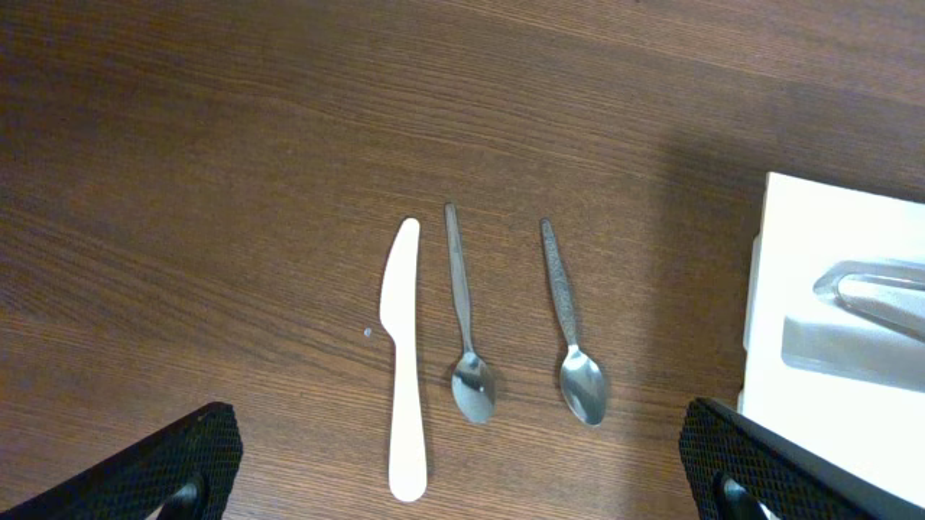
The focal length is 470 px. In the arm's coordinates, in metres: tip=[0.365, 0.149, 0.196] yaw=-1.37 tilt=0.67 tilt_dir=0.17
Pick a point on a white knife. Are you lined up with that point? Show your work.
White knife: pixel (399, 280)
Where the gripper would land if lowered vertically: (455, 383)
Error right in the image ≈ -0.037 m
Error up in the image ≈ 0.065 m
Image right, in the arm's axes = (cos(yaw), sin(yaw)) = (cos(-1.37), sin(-1.37)) = (0.199, -0.980)
Image up, in the arm's axes = (-sin(yaw), cos(yaw)) = (0.980, 0.199)
Move = error right · image right + error up · image up = -0.037 · (0.199, -0.980) + 0.065 · (0.980, 0.199) = (0.056, 0.049) m
New position = tip + move = (0.365, 0.149) + (0.056, 0.049) = (0.421, 0.198) m
Length of the move = √(0.056² + 0.049²) = 0.074 m
Lined up (within 0.02 m)? 0.074 ≥ 0.02, so no
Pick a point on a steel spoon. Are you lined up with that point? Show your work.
Steel spoon: pixel (583, 382)
Where the gripper would land if lowered vertically: (455, 383)
Error right in the image ≈ 0.082 m
Error up in the image ≈ 0.001 m
Image right, in the arm's axes = (cos(yaw), sin(yaw)) = (cos(-1.37), sin(-1.37)) = (0.199, -0.980)
Image up, in the arm's axes = (-sin(yaw), cos(yaw)) = (0.980, 0.199)
Move = error right · image right + error up · image up = 0.082 · (0.199, -0.980) + 0.001 · (0.980, 0.199) = (0.017, -0.080) m
New position = tip + move = (0.365, 0.149) + (0.017, -0.080) = (0.382, 0.069) m
Length of the move = √(0.017² + (-0.080)²) = 0.082 m
Lined up (within 0.02 m)? 0.082 ≥ 0.02, so no
